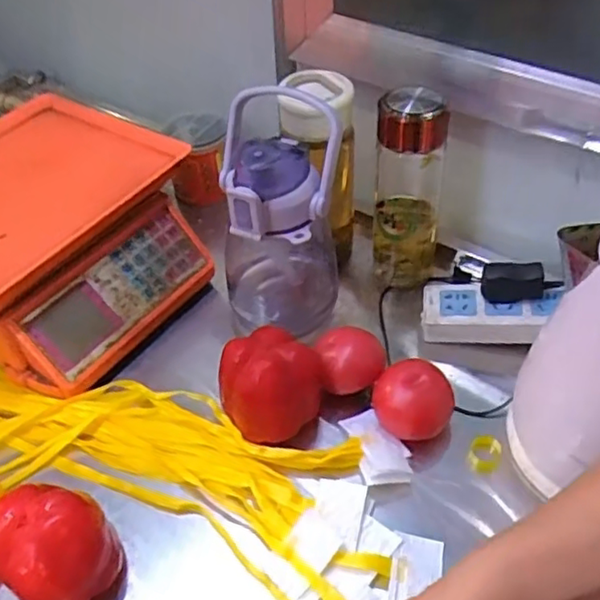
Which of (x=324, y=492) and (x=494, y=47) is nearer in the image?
(x=324, y=492)

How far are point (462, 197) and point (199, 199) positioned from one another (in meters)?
0.334

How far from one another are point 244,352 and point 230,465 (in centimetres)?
9.8

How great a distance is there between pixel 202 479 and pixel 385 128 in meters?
0.354

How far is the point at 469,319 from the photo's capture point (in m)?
0.622

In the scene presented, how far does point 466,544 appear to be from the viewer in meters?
0.762

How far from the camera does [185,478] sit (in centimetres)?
53.5

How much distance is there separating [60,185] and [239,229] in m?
0.230

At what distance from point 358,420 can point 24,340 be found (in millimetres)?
310

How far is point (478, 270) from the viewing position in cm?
72.4

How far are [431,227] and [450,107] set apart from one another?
0.424 feet

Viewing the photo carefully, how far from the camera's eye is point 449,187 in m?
0.716

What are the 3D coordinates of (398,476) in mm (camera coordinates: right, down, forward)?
(82, 146, 526)

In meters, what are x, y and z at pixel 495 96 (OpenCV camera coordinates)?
(0.187, -0.193, 0.604)

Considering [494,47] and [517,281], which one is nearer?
[517,281]

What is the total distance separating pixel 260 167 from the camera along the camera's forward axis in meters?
0.535

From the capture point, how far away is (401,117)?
572 mm

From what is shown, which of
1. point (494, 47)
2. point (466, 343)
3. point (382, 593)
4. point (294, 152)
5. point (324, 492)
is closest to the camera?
point (382, 593)

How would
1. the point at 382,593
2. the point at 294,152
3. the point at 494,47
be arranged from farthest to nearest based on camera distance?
the point at 494,47
the point at 294,152
the point at 382,593

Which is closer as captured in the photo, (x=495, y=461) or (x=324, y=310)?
(x=495, y=461)

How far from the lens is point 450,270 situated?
736 millimetres

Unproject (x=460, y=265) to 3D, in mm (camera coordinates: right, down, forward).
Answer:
(185, -39, 730)

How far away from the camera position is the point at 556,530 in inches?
12.91
